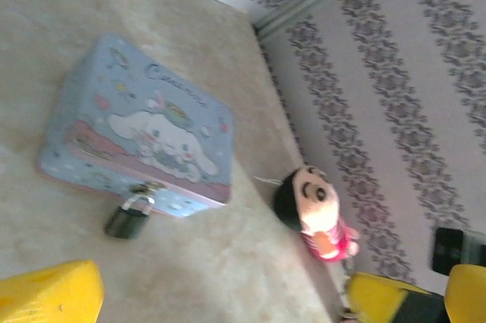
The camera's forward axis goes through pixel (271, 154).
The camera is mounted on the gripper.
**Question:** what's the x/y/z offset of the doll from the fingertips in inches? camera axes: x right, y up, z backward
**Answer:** [2.0, -1.3, -16.6]

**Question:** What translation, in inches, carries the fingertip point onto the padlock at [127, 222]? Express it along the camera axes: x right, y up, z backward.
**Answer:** [-5.4, -1.2, -9.2]

